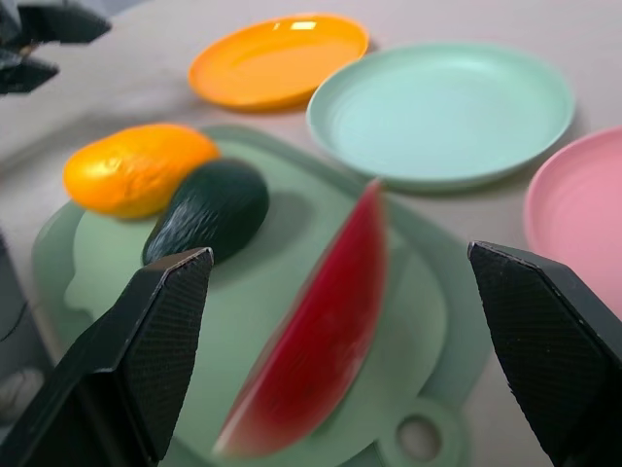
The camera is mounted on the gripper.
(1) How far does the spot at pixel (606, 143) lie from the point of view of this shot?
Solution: approximately 226 millimetres
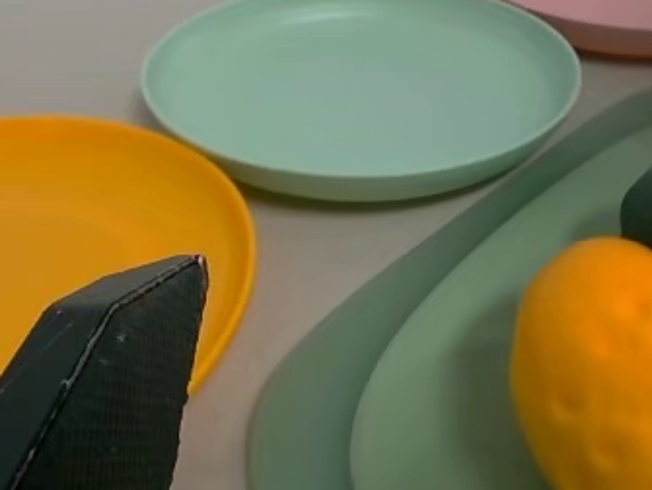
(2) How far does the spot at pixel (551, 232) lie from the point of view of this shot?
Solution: approximately 251 millimetres
